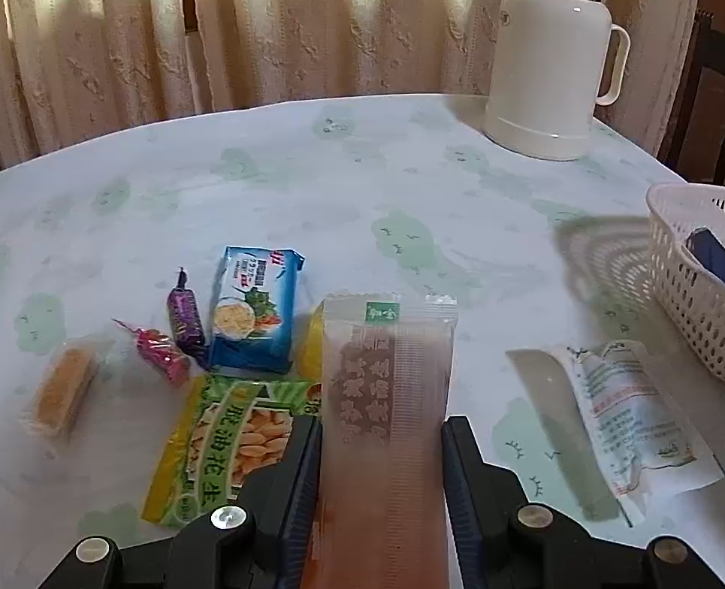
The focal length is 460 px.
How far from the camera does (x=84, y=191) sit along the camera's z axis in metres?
0.39

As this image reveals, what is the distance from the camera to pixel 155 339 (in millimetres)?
236

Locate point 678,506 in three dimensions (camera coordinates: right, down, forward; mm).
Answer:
(159, 107, 175)

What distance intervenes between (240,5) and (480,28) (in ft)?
1.80

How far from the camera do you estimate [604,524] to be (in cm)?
17.4

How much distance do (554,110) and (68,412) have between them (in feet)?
1.59

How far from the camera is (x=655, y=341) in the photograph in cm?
25.9

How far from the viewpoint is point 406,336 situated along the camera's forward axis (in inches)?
4.93

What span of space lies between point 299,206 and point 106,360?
7.52 inches

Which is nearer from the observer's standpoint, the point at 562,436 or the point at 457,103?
the point at 562,436

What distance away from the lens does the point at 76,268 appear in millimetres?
310

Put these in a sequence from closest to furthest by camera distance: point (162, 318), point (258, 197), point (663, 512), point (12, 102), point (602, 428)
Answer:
point (663, 512) < point (602, 428) < point (162, 318) < point (258, 197) < point (12, 102)

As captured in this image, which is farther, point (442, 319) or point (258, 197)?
point (258, 197)

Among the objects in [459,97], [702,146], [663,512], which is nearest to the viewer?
[663,512]

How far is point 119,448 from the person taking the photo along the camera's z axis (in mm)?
204

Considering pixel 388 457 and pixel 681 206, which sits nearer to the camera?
pixel 388 457

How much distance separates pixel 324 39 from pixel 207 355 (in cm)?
84.0

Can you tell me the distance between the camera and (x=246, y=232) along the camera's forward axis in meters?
0.34

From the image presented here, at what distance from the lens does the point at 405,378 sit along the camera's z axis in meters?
0.12

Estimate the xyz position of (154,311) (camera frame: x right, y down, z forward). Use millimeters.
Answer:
(-135, 10, 277)

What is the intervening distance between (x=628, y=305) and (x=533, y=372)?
105 mm

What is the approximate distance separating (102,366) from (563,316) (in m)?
0.29

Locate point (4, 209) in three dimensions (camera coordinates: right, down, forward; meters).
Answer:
(-0.381, -0.093, 0.377)
